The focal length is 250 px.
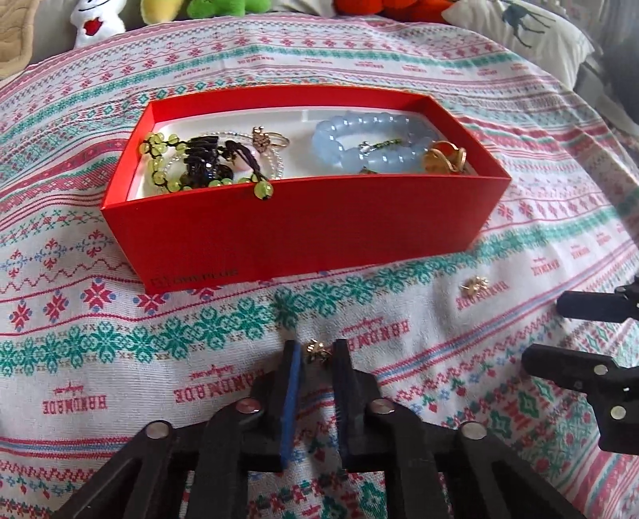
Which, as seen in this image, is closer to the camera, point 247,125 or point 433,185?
point 433,185

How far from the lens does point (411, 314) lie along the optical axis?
13.5 cm

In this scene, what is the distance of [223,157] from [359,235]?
0.237 ft

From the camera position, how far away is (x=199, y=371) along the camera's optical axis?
111 mm

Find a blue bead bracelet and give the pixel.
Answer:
[371,135]

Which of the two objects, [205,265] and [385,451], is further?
[205,265]

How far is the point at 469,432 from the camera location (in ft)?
0.207

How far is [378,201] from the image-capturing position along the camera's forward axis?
4.41 inches

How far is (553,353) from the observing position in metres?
0.107

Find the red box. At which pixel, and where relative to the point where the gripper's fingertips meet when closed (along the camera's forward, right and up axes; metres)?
(303,227), offset (-0.016, -0.006, 0.051)

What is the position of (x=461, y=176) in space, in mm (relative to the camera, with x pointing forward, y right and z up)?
(110, 60, 39)

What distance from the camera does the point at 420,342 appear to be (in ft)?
0.425

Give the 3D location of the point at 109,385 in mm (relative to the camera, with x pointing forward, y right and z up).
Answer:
(93, -89, -50)

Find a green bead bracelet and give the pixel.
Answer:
[159, 163]

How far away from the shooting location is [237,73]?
23.8 cm

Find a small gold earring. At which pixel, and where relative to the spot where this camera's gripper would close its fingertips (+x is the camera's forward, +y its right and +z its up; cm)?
(318,353), offset (-1.1, 0.0, -0.1)

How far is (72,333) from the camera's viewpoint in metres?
0.098

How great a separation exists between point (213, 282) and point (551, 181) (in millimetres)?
339

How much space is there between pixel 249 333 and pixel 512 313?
142 mm

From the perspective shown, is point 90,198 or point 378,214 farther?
point 90,198

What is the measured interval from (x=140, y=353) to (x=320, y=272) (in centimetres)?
9.3
